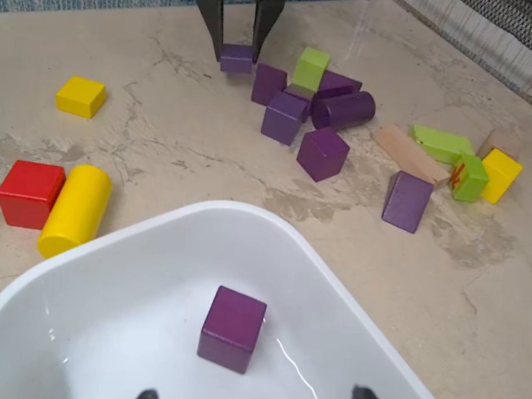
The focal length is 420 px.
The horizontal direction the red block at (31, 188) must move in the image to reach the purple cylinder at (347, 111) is right.
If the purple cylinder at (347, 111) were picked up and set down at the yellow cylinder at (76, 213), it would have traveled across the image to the left.
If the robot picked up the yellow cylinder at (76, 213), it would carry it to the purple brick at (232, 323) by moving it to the right in the frame.
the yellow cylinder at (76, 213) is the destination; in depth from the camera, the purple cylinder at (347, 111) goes closer
